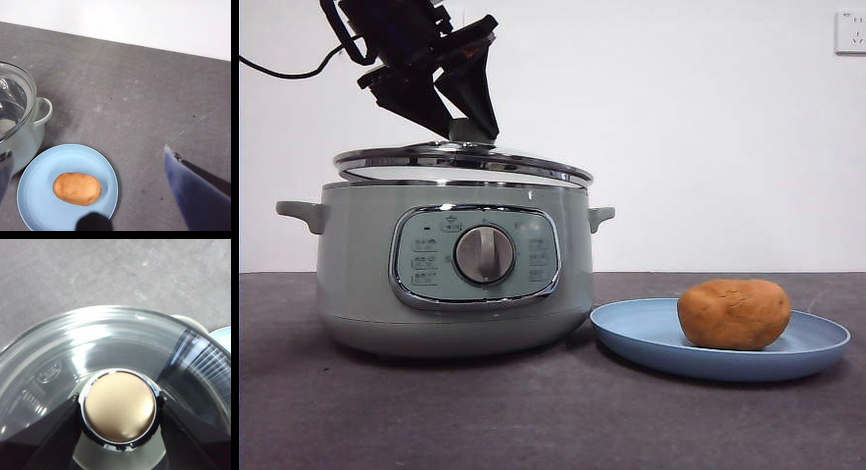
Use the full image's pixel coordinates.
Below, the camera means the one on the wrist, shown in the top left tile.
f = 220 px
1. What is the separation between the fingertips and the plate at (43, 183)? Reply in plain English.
It's 36.3 centimetres.
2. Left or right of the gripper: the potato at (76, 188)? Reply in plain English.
Left, judging by the image.
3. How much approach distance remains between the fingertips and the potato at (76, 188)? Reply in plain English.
Approx. 21.1 centimetres.
